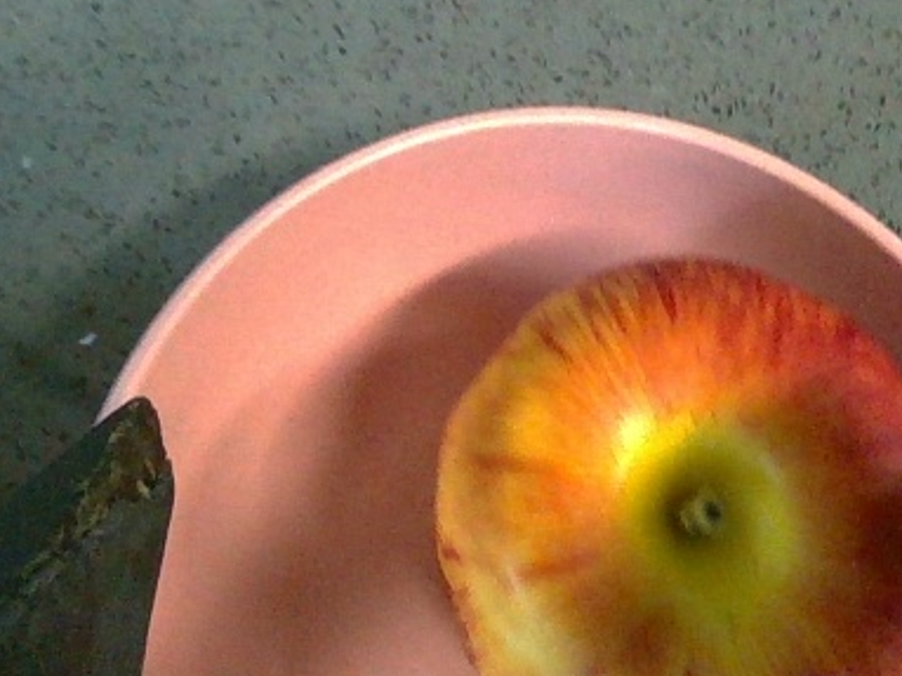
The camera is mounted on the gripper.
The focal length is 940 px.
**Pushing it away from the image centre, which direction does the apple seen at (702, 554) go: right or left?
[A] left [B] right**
B

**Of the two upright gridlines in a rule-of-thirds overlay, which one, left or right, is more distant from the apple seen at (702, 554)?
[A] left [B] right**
A

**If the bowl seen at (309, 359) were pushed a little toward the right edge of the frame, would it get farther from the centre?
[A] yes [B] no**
B

